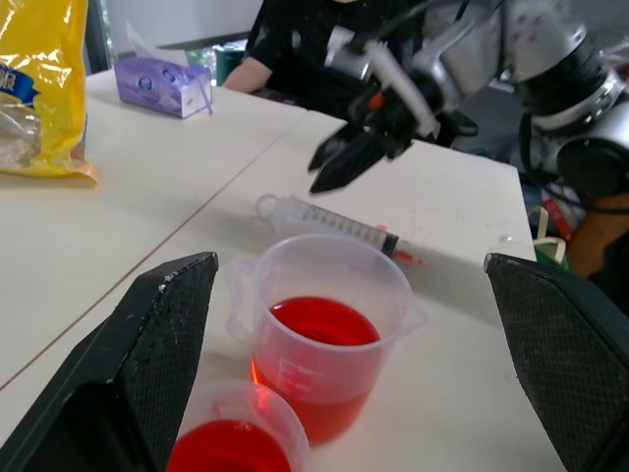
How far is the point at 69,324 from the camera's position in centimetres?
27.6

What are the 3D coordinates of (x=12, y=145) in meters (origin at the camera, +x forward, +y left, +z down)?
(0.368, 0.292, -0.090)

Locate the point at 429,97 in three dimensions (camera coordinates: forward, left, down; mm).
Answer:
(284, -85, -103)

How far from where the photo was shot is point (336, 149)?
31.9cm

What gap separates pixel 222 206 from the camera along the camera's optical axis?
421mm

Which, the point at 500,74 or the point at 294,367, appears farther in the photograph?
the point at 500,74

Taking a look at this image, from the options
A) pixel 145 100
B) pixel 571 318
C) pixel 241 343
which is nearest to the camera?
pixel 571 318

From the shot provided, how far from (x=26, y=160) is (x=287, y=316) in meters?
0.32

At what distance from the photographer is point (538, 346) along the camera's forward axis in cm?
7.8

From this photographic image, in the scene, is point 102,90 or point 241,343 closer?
point 241,343

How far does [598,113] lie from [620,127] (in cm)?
1.9

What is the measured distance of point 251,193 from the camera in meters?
0.45

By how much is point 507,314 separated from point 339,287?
185 mm

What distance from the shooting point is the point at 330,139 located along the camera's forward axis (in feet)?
1.11

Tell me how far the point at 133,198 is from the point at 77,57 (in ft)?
0.49

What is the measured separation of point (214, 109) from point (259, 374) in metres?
0.52

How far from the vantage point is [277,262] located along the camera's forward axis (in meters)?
0.25

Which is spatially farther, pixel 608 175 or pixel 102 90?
pixel 102 90

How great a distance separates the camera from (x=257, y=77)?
98.6cm

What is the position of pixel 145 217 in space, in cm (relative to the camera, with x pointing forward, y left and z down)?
(38.6, 16.9, -2.0)

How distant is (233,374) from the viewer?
26.8 centimetres

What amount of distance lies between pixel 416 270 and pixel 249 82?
0.77 m

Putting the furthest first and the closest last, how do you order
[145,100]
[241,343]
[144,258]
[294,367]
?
[145,100], [144,258], [241,343], [294,367]
